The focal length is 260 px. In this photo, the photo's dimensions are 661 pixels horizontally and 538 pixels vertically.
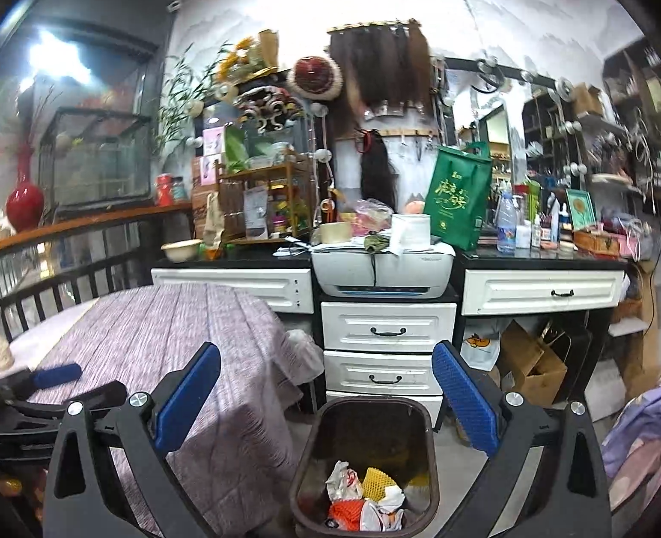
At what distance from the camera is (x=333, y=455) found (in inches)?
19.29

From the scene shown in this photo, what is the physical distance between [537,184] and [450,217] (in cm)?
56.2

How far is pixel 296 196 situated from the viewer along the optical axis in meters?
1.055

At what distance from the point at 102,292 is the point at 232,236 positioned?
1038 mm

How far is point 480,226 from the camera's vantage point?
2.549ft

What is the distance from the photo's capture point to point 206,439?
0.213m

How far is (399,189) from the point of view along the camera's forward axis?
1.088 metres

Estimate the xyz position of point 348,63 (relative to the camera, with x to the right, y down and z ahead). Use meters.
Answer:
(0.082, -0.924, 0.918)

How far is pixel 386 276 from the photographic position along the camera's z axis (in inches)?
28.88

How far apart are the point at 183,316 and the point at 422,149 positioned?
1087 millimetres

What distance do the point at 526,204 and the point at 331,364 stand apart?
1051 millimetres

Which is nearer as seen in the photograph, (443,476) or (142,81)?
(443,476)

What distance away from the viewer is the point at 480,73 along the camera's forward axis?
803 millimetres

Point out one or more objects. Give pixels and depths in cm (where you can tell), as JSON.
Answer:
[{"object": "collected trash", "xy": [361, 499]}, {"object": "dark brown plastic waste bin", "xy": [310, 456], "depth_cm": 34.5}, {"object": "mauve woven cloth", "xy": [164, 336], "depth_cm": 41.6}, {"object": "white printer", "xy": [382, 272], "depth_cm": 72.9}]

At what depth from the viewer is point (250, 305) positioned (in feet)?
1.858

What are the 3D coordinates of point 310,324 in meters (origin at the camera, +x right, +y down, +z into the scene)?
(-0.069, 0.193, 0.898)

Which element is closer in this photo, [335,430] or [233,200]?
[335,430]

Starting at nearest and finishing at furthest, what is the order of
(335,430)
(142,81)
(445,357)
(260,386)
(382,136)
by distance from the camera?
(445,357)
(260,386)
(335,430)
(382,136)
(142,81)
